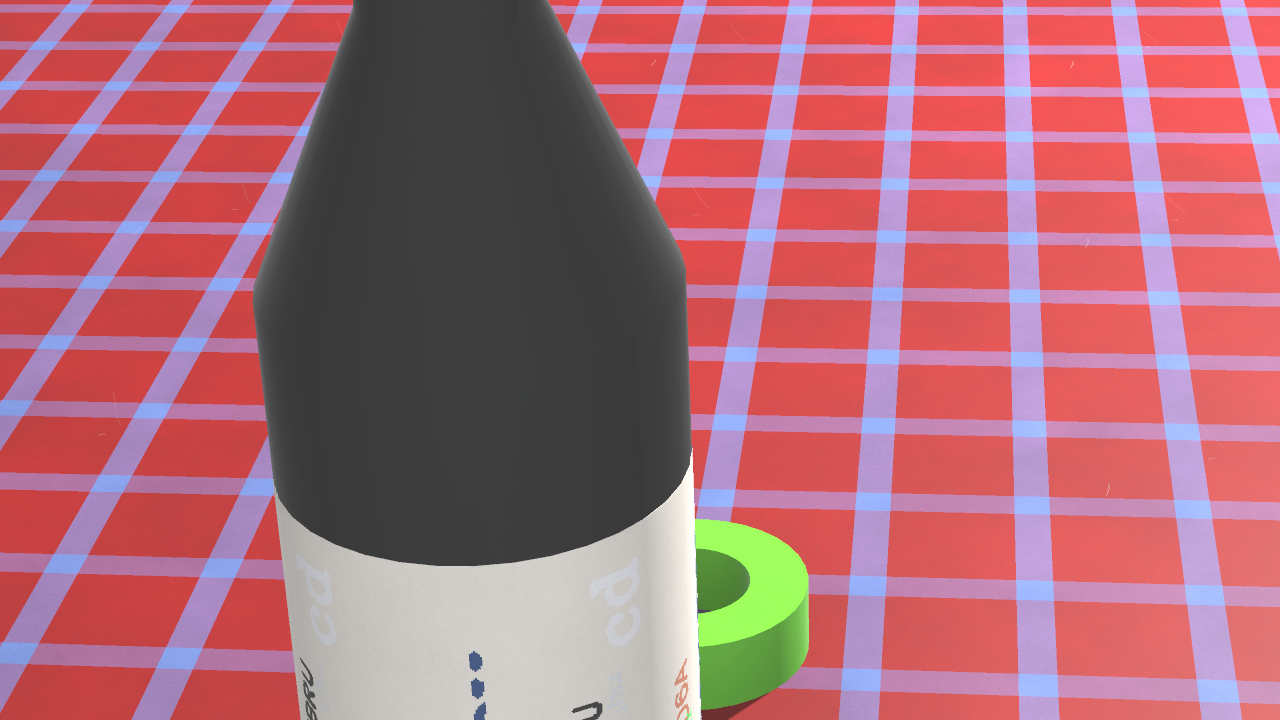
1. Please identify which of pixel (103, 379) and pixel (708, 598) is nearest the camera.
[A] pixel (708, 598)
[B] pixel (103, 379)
A
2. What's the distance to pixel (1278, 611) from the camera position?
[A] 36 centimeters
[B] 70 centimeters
B
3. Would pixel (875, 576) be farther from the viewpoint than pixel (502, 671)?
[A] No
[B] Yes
B
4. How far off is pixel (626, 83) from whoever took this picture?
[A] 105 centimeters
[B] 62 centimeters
A
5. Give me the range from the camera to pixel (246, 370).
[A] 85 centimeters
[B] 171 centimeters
A
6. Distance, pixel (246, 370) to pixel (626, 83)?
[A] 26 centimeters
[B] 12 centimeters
A
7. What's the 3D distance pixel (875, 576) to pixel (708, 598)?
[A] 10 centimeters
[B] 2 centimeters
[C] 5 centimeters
C
